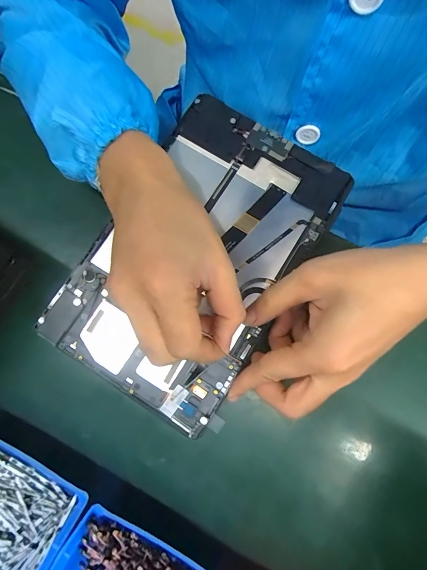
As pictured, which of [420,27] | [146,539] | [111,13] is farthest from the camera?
[111,13]

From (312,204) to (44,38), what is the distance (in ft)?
0.755

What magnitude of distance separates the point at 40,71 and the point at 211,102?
0.429ft

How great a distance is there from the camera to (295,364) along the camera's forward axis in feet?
0.662

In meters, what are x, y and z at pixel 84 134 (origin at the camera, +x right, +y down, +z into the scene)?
(-0.086, -0.101, 0.219)

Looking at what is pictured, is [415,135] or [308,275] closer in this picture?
[308,275]

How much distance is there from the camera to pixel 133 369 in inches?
9.62

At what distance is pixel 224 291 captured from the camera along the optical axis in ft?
0.711

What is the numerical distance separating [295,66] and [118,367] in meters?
0.264

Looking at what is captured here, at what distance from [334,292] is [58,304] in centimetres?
20.0

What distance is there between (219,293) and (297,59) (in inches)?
7.32

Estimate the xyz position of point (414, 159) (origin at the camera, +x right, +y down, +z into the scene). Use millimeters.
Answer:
(169, -105, 274)

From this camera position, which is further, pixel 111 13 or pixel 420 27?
pixel 111 13

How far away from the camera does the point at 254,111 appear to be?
295mm

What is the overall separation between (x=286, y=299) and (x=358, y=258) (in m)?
0.051

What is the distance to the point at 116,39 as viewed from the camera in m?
0.298

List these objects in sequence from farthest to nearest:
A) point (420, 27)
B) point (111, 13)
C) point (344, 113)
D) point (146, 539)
point (111, 13), point (344, 113), point (146, 539), point (420, 27)

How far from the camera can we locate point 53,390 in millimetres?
279

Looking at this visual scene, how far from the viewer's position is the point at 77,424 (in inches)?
10.70

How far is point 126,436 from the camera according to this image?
26.5 cm

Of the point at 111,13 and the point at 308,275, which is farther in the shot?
the point at 111,13

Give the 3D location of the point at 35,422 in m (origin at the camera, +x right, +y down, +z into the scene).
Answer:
(-0.150, 0.116, 0.274)

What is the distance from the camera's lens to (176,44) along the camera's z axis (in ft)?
3.779
